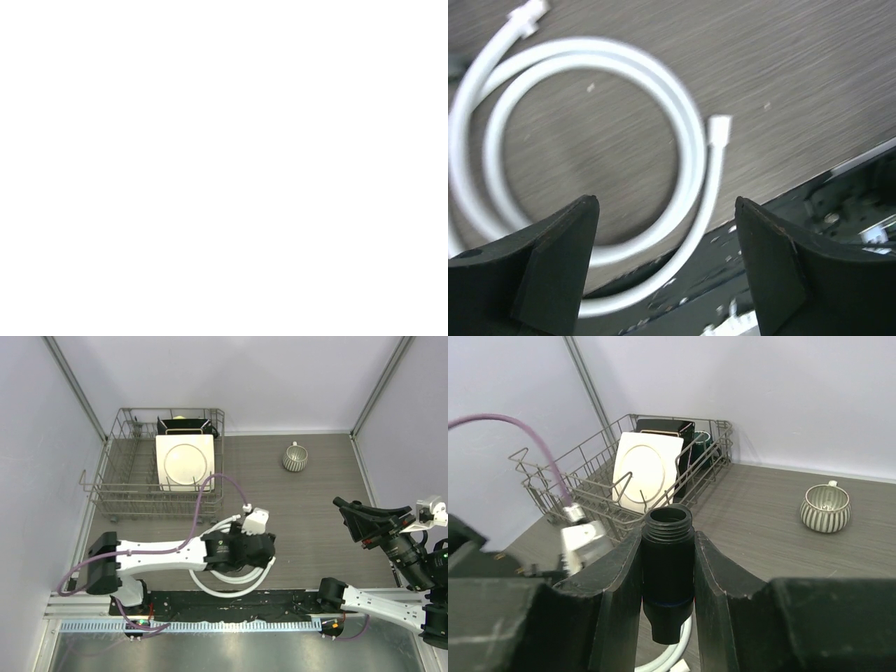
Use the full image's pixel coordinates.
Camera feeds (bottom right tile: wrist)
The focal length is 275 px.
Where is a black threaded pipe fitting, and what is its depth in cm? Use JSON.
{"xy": [667, 561], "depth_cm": 11.7}
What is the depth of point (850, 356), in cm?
58.0
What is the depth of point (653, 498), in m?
0.71
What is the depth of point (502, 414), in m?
0.83
